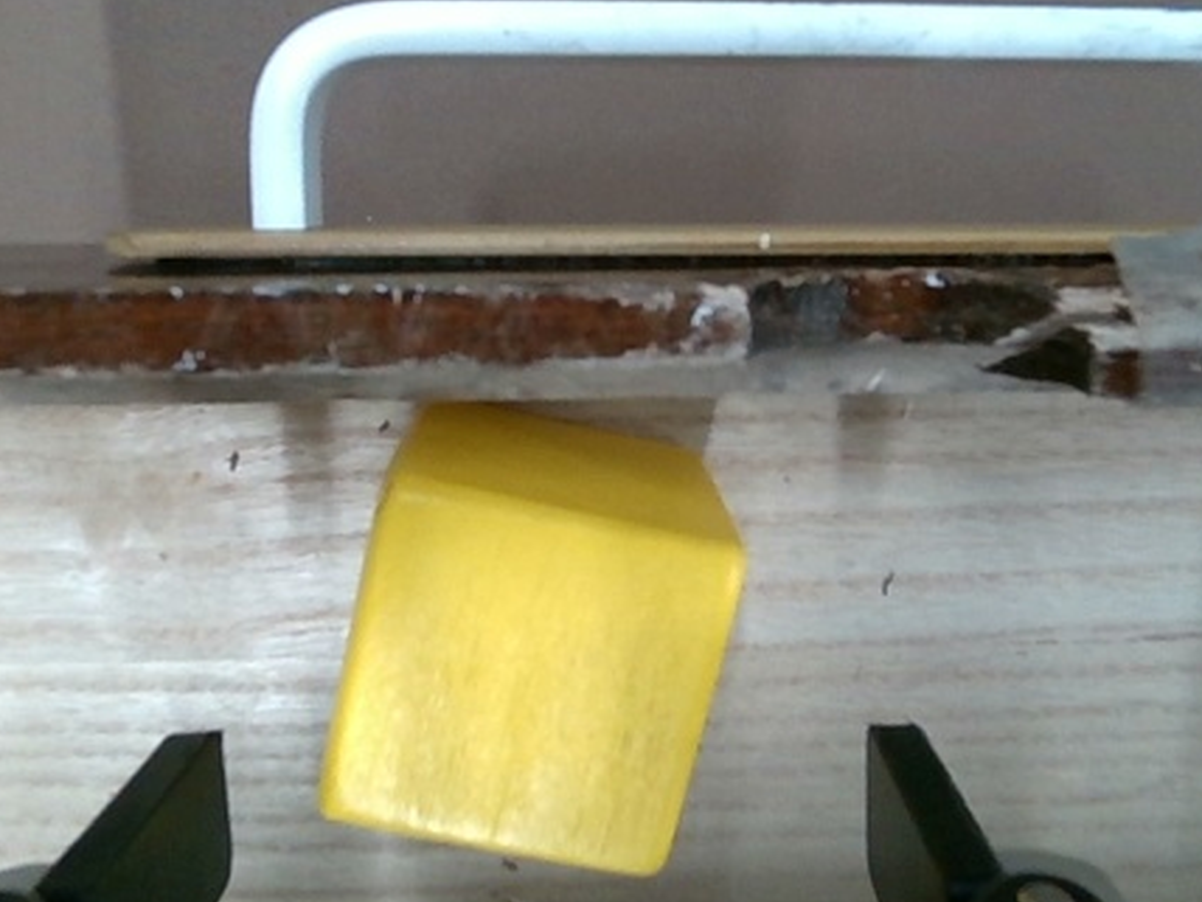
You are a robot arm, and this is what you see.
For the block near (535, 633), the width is 5cm.
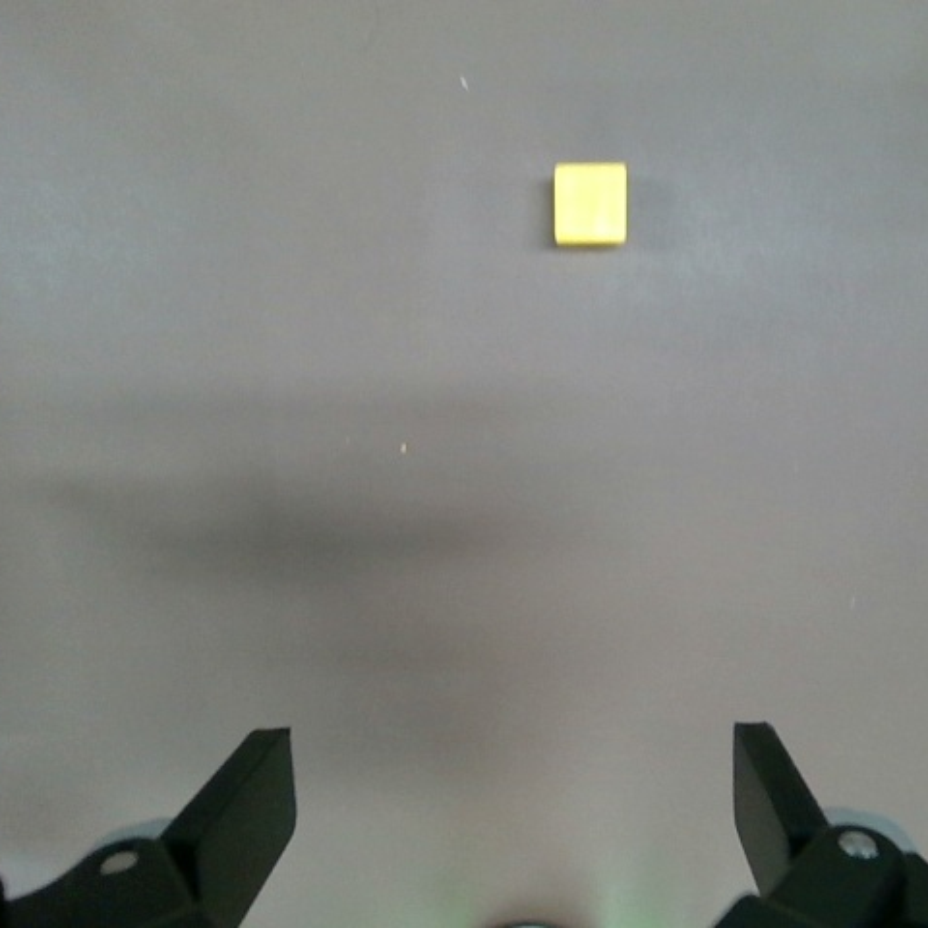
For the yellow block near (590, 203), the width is 5cm.
